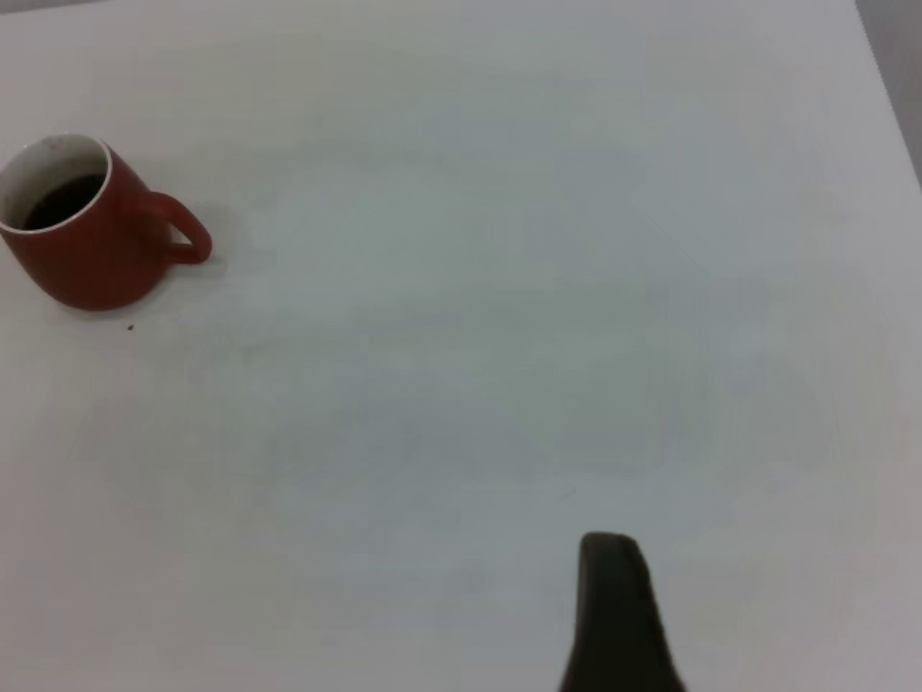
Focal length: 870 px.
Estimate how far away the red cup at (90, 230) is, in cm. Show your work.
True size ≈ 9.5 cm
Opposite edges: (44, 289), (135, 175)
Size in the image = √((135 - 44)² + (289 - 175)²) = 146 px
Depth = focal length · true size / size in the image = 870 · 9.5 / 146 = 56.6 cm
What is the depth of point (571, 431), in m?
0.52
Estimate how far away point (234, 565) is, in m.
0.50
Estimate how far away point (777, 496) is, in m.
0.49
